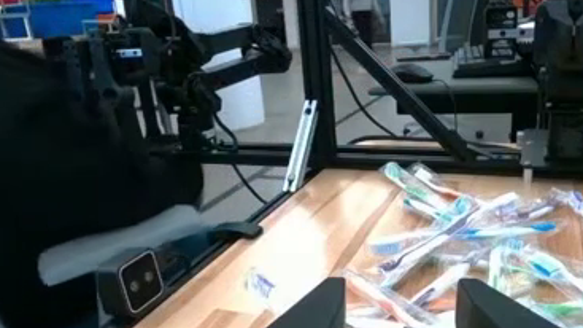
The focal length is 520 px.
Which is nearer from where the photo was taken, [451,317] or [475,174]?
[451,317]

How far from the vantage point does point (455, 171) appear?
743mm

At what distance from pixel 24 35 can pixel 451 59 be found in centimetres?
230.1

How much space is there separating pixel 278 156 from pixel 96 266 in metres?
0.42

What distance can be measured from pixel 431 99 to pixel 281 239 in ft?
1.99

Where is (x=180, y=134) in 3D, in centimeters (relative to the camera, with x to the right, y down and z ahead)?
(-18.4, -4.7, 91.2)

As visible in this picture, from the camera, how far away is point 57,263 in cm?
47.4

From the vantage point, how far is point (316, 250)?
1.775ft

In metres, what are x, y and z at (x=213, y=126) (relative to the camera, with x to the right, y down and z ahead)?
(-0.130, -0.062, 0.925)

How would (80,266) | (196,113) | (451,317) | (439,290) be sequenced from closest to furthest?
(451,317) → (439,290) → (80,266) → (196,113)

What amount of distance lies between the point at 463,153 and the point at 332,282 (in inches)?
27.14

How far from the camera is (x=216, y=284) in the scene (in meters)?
0.50

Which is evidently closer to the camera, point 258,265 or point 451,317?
point 451,317

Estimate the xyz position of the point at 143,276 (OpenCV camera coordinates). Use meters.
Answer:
(-0.125, 0.097, 0.456)

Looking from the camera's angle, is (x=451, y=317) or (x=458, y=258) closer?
(x=451, y=317)

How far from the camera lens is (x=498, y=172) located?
2.341ft

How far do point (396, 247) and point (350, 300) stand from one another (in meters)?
0.08

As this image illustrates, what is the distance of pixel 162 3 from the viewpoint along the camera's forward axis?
32.15 inches

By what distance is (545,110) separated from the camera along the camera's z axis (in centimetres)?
69.1

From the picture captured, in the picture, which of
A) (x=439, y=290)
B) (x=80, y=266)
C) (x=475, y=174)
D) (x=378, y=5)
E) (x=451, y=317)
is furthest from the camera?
(x=378, y=5)

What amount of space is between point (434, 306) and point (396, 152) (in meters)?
0.44

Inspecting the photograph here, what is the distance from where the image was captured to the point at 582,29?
0.47m

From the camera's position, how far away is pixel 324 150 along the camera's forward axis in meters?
0.81
